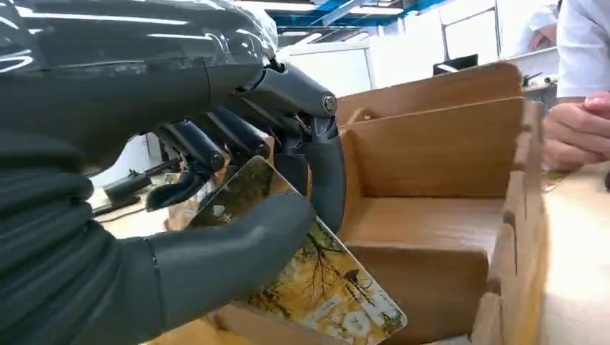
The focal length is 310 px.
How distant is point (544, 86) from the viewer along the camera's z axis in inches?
82.64

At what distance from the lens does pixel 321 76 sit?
55.9cm

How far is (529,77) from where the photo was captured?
2247 millimetres

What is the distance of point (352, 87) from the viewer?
59.6 centimetres
